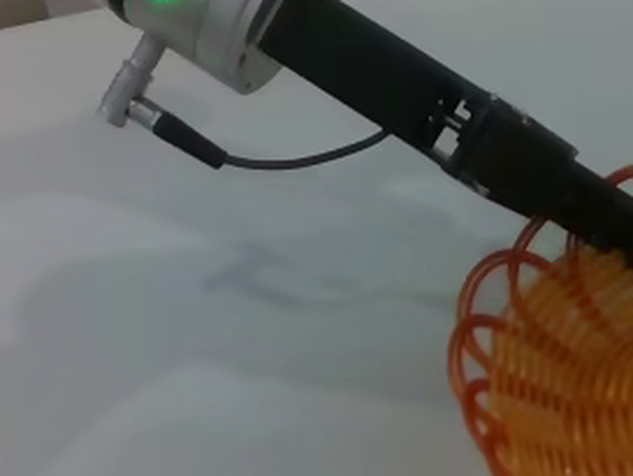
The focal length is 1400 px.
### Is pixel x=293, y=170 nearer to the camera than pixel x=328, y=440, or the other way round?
pixel x=328, y=440

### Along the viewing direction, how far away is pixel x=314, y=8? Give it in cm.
39.6

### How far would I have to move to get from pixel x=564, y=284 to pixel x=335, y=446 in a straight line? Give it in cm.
8.9

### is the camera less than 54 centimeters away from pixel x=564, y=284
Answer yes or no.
yes

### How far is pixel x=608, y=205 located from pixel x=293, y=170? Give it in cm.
23.2

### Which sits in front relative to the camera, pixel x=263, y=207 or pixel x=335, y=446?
pixel x=335, y=446

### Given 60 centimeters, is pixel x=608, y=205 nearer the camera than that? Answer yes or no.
yes

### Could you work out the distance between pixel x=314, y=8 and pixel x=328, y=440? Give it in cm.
13.9

